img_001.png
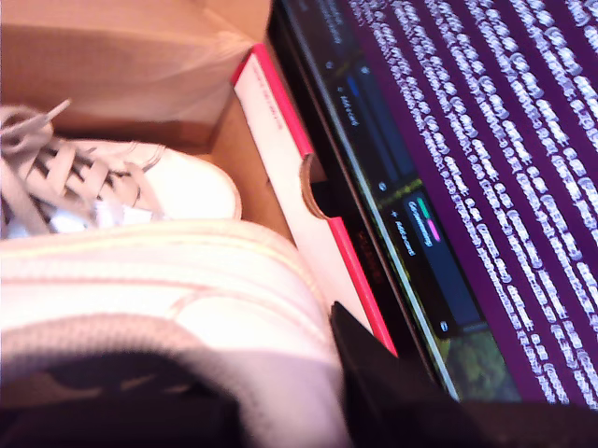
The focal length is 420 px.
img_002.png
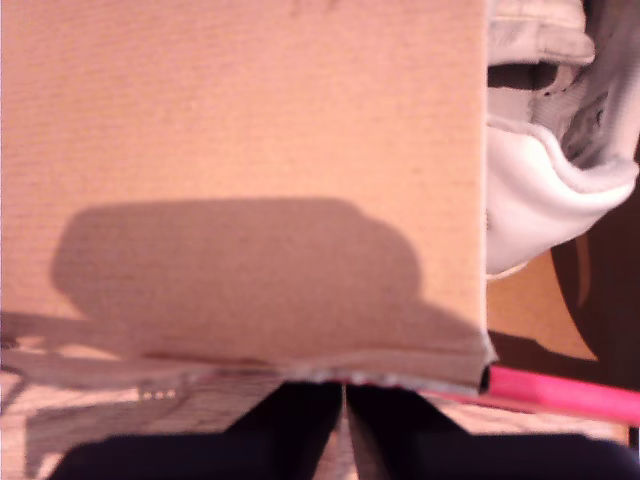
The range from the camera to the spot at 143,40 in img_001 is 22.8 centimetres.
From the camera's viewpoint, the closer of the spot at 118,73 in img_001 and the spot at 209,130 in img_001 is the spot at 118,73 in img_001.
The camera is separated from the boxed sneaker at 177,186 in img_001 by 27.2 centimetres.
